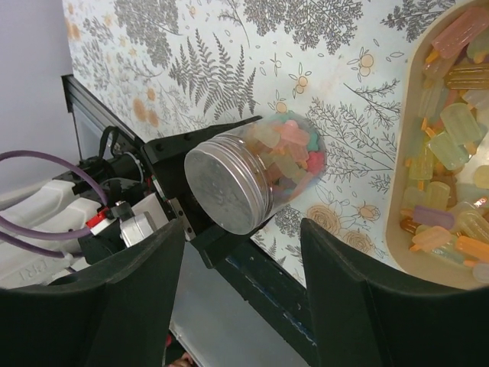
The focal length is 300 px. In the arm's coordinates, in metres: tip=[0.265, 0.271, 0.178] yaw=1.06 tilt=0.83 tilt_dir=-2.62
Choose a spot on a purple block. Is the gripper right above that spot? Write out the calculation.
Purple block: pixel (425, 215)
Where the gripper would land: (375, 144)
Gap right in the picture ≈ 0.055 m
Gap up in the picture ≈ -0.039 m
Picture right, in the arm's axes = (cos(yaw), sin(yaw)) = (cos(1.06), sin(1.06)) = (0.489, 0.872)
Picture up, in the arm's axes = (-sin(yaw), cos(yaw)) = (-0.872, 0.489)
Move = gap right × picture right + gap up × picture up = 0.055 × (0.489, 0.872) + (-0.039) × (-0.872, 0.489) = (0.061, 0.029) m
Target = tip + move = (0.265, 0.271) + (0.061, 0.029) = (0.326, 0.300) m
Length of the move = √(0.061² + 0.029²) = 0.068 m
Lined up (within 0.02 m)? 0.068 ≥ 0.02, so no
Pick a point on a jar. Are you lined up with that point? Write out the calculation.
Jar: pixel (248, 171)
Where the gripper would land: (375, 144)
Gap right in the picture ≈ -0.054 m
Gap up in the picture ≈ -0.010 m
Picture right, in the arm's axes = (cos(yaw), sin(yaw)) = (cos(1.06), sin(1.06)) = (0.489, 0.872)
Picture up, in the arm's axes = (-sin(yaw), cos(yaw)) = (-0.872, 0.489)
Move = gap right × picture right + gap up × picture up = -0.054 × (0.489, 0.872) + (-0.010) × (-0.872, 0.489) = (-0.018, -0.052) m
Target = tip + move = (0.265, 0.271) + (-0.018, -0.052) = (0.247, 0.219) m
Length of the move = √((-0.018)² + (-0.052)²) = 0.055 m
Lined up (within 0.02 m)? 0.055 ≥ 0.02, so no
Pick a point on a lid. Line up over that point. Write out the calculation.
Lid: pixel (223, 183)
Where the gripper would land: (375, 144)
Gap right in the picture ≈ -0.075 m
Gap up in the picture ≈ -0.025 m
Picture right, in the arm's axes = (cos(yaw), sin(yaw)) = (cos(1.06), sin(1.06)) = (0.489, 0.872)
Picture up, in the arm's axes = (-sin(yaw), cos(yaw)) = (-0.872, 0.489)
Move = gap right × picture right + gap up × picture up = -0.075 × (0.489, 0.872) + (-0.025) × (-0.872, 0.489) = (-0.015, -0.078) m
Target = tip + move = (0.265, 0.271) + (-0.015, -0.078) = (0.250, 0.193) m
Length of the move = √((-0.015)² + (-0.078)²) = 0.079 m
Lined up to begin with (within 0.02 m)? 0.079 ≥ 0.02, so no
